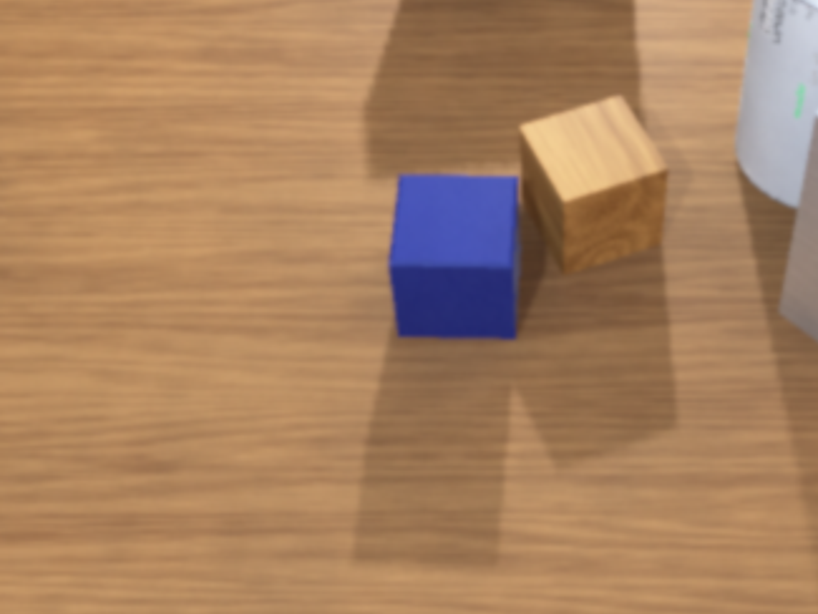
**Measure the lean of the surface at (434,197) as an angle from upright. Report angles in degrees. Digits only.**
90

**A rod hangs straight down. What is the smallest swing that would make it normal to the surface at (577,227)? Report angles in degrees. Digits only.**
90

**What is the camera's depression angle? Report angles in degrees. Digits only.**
51

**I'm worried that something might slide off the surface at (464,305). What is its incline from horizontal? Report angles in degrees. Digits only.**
90

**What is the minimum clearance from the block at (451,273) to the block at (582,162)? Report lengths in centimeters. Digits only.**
1.1

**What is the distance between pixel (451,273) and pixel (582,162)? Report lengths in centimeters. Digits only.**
7.1

